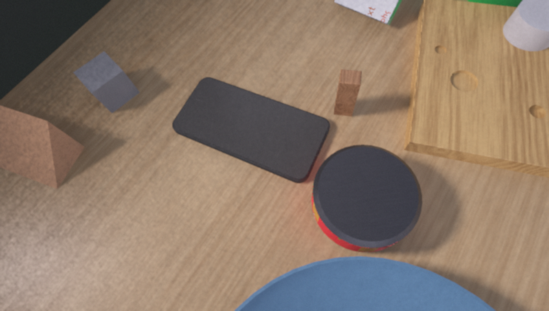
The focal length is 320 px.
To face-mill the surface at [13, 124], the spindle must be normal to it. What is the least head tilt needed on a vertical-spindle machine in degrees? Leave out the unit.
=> 48
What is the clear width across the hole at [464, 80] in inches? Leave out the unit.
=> 1.0
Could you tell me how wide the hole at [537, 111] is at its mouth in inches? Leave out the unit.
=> 0.5
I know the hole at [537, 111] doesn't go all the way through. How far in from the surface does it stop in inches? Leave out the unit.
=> 0.2
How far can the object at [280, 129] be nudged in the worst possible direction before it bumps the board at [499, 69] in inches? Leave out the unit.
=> 2.8
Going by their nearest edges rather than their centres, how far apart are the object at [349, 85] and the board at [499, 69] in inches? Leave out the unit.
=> 2.1
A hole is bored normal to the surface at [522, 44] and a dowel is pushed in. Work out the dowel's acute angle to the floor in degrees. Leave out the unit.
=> 0
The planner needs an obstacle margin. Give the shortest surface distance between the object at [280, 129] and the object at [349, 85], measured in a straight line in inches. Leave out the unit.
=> 0.4
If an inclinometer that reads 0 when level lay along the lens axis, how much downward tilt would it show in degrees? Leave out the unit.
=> 66
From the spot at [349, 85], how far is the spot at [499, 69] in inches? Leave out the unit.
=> 6.2
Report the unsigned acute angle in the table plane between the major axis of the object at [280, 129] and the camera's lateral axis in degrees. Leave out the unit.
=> 25
